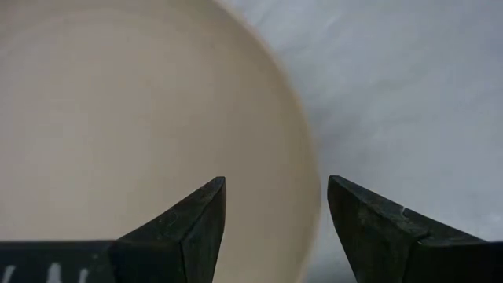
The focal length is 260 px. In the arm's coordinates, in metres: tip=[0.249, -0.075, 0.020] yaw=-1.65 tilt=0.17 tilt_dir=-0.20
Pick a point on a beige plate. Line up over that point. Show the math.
Beige plate: pixel (149, 107)
Spot straight below the gripper: (270, 168)
Offset right in the image ≈ -0.066 m
Offset up in the image ≈ 0.034 m
Image right, in the arm's axes = (cos(yaw), sin(yaw)) = (cos(-1.65), sin(-1.65)) = (-0.079, -0.997)
Image up, in the arm's axes = (-sin(yaw), cos(yaw)) = (0.997, -0.079)
Move = offset right · image right + offset up · image up = -0.066 · (-0.079, -0.997) + 0.034 · (0.997, -0.079) = (0.039, 0.063) m
Goal = tip + move = (0.249, -0.075) + (0.039, 0.063) = (0.288, -0.012) m
Length of the move = √(0.039² + 0.063²) = 0.074 m
Lined up before the move (within 0.02 m)? 0.074 ≥ 0.02, so no
